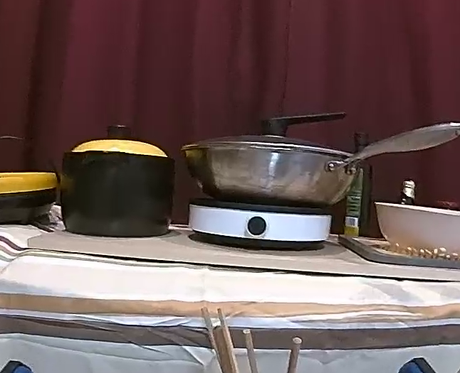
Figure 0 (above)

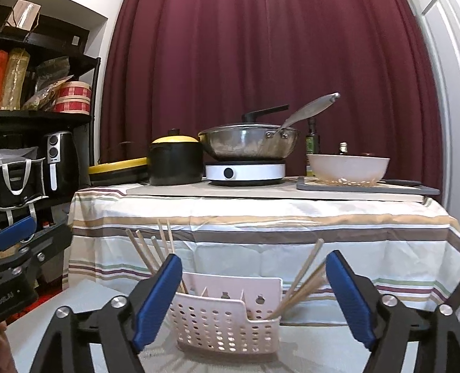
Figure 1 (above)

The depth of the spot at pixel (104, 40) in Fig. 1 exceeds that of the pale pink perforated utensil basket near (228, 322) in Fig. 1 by 71.7 centimeters.
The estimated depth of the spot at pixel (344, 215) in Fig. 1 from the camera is 41.0 centimeters.
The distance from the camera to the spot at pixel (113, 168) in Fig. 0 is 72.7 centimeters.
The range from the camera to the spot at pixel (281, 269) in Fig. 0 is 62.7 centimeters.
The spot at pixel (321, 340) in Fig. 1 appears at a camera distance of 30.6 centimeters.
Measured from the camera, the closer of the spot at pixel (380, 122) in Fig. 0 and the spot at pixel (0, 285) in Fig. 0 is the spot at pixel (0, 285) in Fig. 0.
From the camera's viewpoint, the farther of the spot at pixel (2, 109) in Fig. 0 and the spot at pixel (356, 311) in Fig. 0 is the spot at pixel (2, 109) in Fig. 0.
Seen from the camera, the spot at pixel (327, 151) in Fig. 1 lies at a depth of 89.1 centimeters.
